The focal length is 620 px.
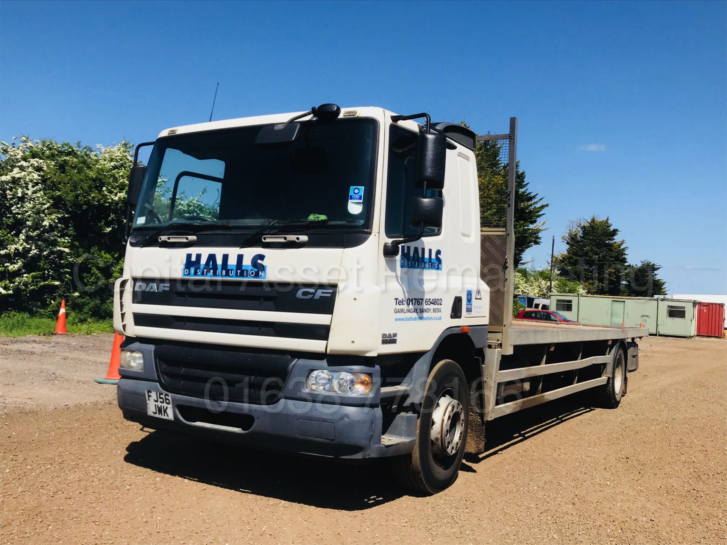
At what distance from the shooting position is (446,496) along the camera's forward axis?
4.97 m

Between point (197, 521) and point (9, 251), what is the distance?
16.7 meters

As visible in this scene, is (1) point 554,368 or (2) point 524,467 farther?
(1) point 554,368

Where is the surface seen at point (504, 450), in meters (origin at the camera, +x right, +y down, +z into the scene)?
(1.51, 1.91, 6.66)

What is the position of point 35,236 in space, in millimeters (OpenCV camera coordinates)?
(-9662, -1054, 18328)

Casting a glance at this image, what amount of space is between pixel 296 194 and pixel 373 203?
0.62 m

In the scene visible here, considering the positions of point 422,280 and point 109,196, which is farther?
point 109,196

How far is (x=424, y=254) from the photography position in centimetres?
476

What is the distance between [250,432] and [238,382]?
36cm

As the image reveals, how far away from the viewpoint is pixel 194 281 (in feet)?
15.2

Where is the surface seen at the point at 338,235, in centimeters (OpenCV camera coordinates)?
(-17, -25, 423)

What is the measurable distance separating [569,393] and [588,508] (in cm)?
341

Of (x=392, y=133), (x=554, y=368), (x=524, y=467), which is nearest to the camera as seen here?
(x=392, y=133)

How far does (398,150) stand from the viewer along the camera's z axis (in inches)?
177

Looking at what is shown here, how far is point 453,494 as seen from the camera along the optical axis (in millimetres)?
5047

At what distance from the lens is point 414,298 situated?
4.60m

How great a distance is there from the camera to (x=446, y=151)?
5.11 metres

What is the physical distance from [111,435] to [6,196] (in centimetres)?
1512

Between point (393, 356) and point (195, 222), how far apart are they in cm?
186

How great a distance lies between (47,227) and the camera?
60.7 ft

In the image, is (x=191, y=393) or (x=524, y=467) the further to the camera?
(x=524, y=467)

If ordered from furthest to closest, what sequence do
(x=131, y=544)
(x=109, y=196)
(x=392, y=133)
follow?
(x=109, y=196) → (x=392, y=133) → (x=131, y=544)

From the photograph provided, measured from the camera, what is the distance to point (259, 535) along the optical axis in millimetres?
3887
